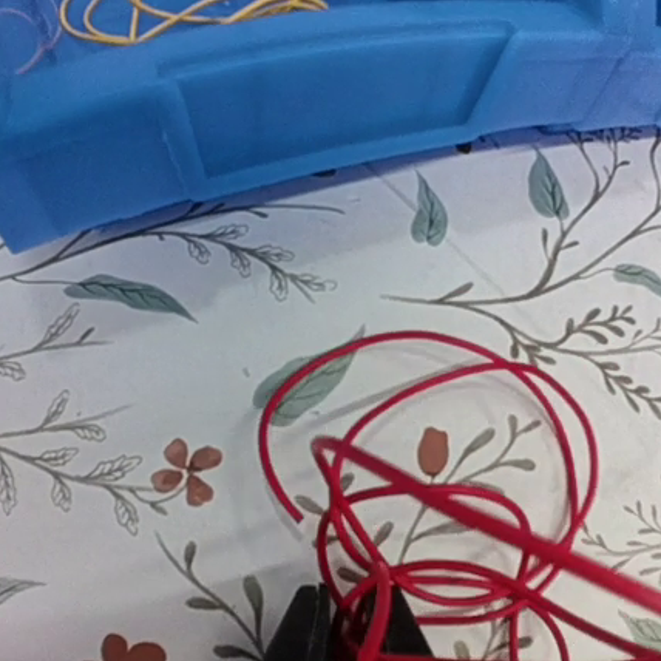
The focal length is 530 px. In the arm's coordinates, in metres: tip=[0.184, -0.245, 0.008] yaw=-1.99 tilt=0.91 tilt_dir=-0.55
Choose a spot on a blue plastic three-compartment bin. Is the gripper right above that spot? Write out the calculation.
Blue plastic three-compartment bin: pixel (71, 136)
Spot straight below the gripper: (347, 604)
Error right in the image ~ -0.054 m
Error up in the image ~ 0.070 m
Image right, in the arm's axes = (cos(yaw), sin(yaw)) = (cos(-1.99), sin(-1.99)) = (-0.407, -0.913)
Image up, in the arm's axes = (-sin(yaw), cos(yaw)) = (0.913, -0.407)
Move = error right * image right + error up * image up = -0.054 * (-0.407, -0.913) + 0.070 * (0.913, -0.407) = (0.086, 0.021) m
New position = tip + move = (0.184, -0.245) + (0.086, 0.021) = (0.270, -0.224) m
Length of the move = sqrt(0.086**2 + 0.021**2) = 0.089 m
Lined up (within 0.02 m)? 0.089 >= 0.02, so no
